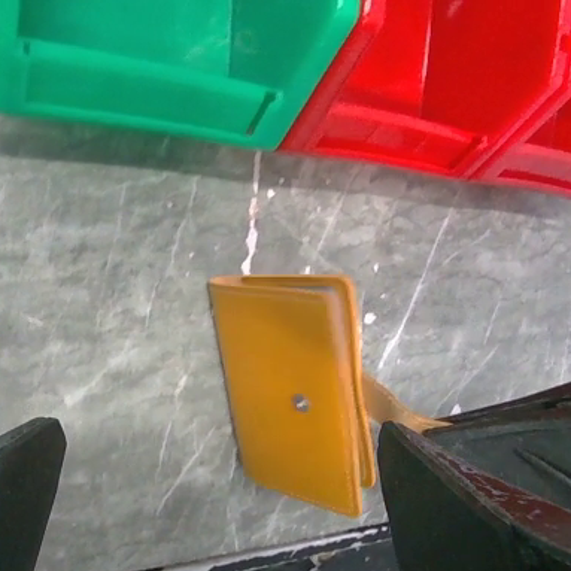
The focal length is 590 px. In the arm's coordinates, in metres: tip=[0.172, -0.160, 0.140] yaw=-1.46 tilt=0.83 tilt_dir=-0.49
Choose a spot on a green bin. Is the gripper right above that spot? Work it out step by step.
Green bin: pixel (158, 67)
Where the gripper would land: (91, 349)
Offset right in the picture ≈ 0.016 m
Offset up in the picture ≈ 0.108 m
Picture right, in the arm's axes = (cos(yaw), sin(yaw)) = (cos(-1.46), sin(-1.46)) = (0.111, -0.994)
Picture up, in the arm's axes = (-sin(yaw), cos(yaw)) = (0.994, 0.111)
Move = offset right × picture right + offset up × picture up = 0.016 × (0.111, -0.994) + 0.108 × (0.994, 0.111) = (0.109, -0.004) m
Goal = tip + move = (0.172, -0.160) + (0.109, -0.004) = (0.281, -0.164) m
Length of the move = √(0.109² + (-0.004)²) = 0.109 m
Lined up (within 0.02 m)? 0.109 ≥ 0.02, so no
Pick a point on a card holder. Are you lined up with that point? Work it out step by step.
Card holder: pixel (300, 394)
Where the gripper would land: (91, 349)
Offset right in the picture ≈ 0.075 m
Offset up in the picture ≈ -0.019 m
Picture right, in the arm's axes = (cos(yaw), sin(yaw)) = (cos(-1.46), sin(-1.46)) = (0.111, -0.994)
Picture up, in the arm's axes = (-sin(yaw), cos(yaw)) = (0.994, 0.111)
Move = offset right × picture right + offset up × picture up = 0.075 × (0.111, -0.994) + (-0.019) × (0.994, 0.111) = (-0.011, -0.077) m
Goal = tip + move = (0.172, -0.160) + (-0.011, -0.077) = (0.161, -0.237) m
Length of the move = √((-0.011)² + (-0.077)²) = 0.078 m
Lined up (within 0.02 m)? 0.078 ≥ 0.02, so no
